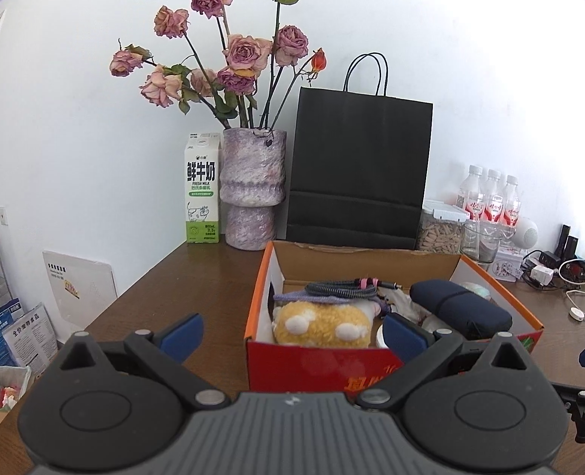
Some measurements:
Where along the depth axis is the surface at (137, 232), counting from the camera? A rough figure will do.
71 cm.
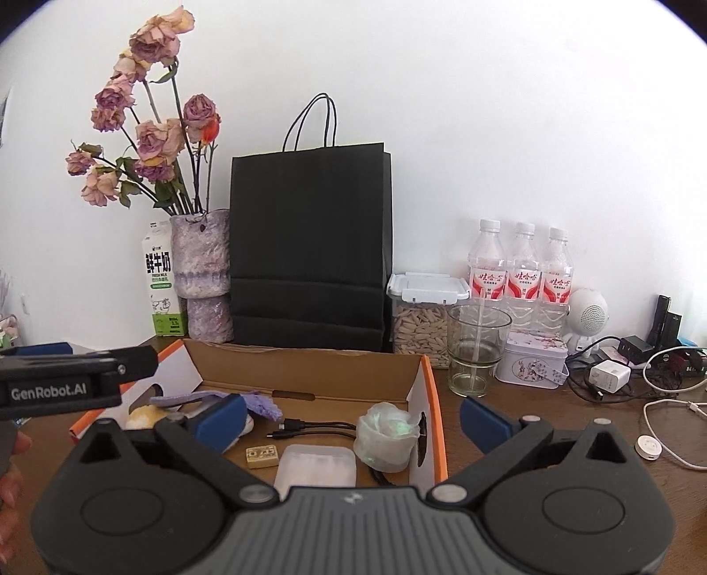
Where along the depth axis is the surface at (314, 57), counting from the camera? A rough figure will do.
46 cm.
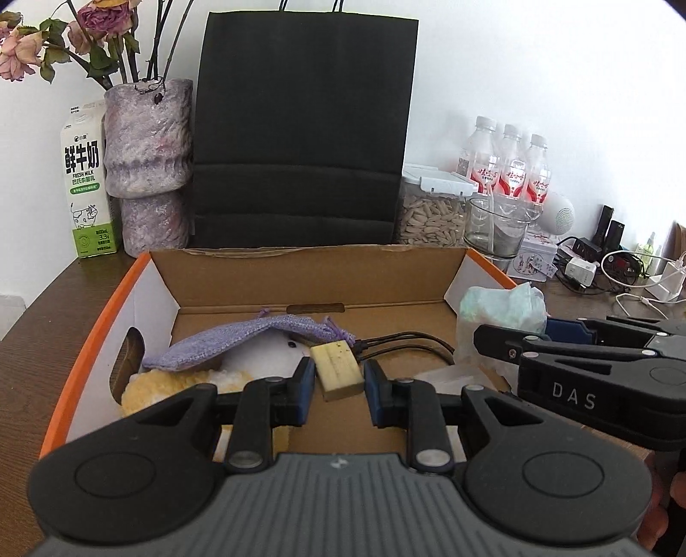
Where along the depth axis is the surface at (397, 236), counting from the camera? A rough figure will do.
43 cm.
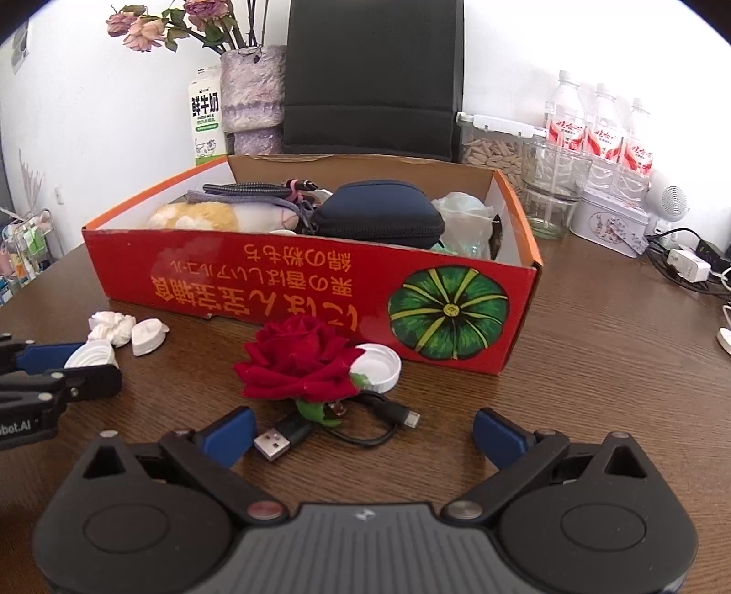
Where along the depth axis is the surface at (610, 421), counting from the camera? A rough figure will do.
15 cm.
